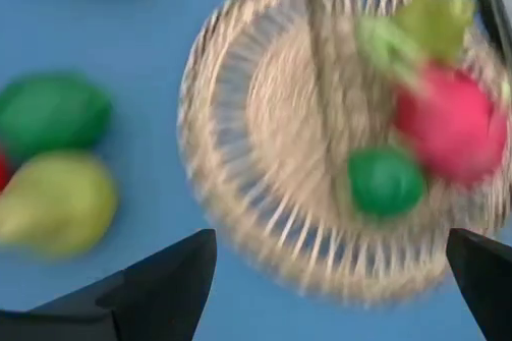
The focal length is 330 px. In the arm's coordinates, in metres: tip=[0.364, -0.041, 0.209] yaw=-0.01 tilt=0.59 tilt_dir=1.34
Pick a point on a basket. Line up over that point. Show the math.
Basket: pixel (272, 121)
Where the gripper would land: (280, 249)
Gap right in the image ≈ -0.009 m
Gap up in the image ≈ 0.124 m
Image right, in the arm's axes = (cos(yaw), sin(yaw)) = (cos(-0.01), sin(-0.01)) = (1.000, -0.010)
Image up, in the arm's axes = (-sin(yaw), cos(yaw)) = (0.010, 1.000)
Move = gap right × image right + gap up × image up = -0.009 × (1.000, -0.010) + 0.124 × (0.010, 1.000) = (-0.008, 0.124) m
Goal = tip + move = (0.364, -0.041) + (-0.008, 0.124) = (0.356, 0.083) m
Distance to move = √((-0.008)² + 0.124²) = 0.124 m
Lined up already (within 0.02 m)? 0.124 ≥ 0.02, so no
